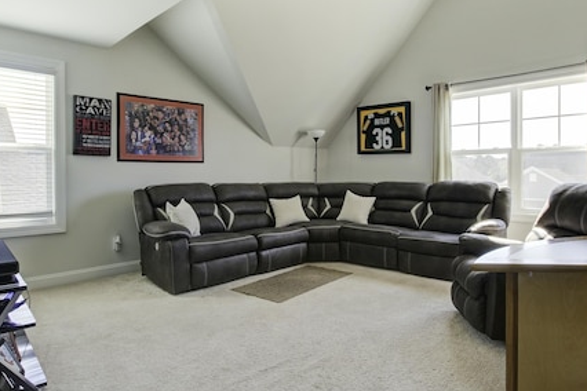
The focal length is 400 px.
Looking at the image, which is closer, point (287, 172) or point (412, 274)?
point (412, 274)

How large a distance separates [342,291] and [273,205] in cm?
184

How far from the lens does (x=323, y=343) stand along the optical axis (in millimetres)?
2563

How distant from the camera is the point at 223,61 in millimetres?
4410

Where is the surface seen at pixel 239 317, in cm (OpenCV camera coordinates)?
(-40, 91, 306)

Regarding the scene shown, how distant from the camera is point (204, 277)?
12.4 feet

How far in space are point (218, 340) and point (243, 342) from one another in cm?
17

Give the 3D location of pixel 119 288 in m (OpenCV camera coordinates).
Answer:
(-1.63, 0.87, 3.88)

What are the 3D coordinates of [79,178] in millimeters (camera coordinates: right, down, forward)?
(-2147, -175, 4167)

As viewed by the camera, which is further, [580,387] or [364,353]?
[364,353]

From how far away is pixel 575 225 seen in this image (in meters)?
2.86

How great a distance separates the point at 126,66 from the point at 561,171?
15.9 feet

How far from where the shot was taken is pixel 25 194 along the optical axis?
390 centimetres

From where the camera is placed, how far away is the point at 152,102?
460 centimetres

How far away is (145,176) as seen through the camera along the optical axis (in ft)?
15.2

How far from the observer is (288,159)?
20.0 ft

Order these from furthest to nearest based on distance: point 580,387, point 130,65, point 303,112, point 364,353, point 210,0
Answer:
point 303,112 > point 130,65 > point 210,0 > point 364,353 > point 580,387

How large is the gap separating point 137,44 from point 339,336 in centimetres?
374

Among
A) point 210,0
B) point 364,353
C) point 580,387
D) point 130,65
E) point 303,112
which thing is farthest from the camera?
point 303,112

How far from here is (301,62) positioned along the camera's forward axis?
4777mm

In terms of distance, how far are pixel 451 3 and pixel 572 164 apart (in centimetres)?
246

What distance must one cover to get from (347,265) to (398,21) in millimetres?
3143

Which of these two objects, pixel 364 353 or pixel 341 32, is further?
pixel 341 32
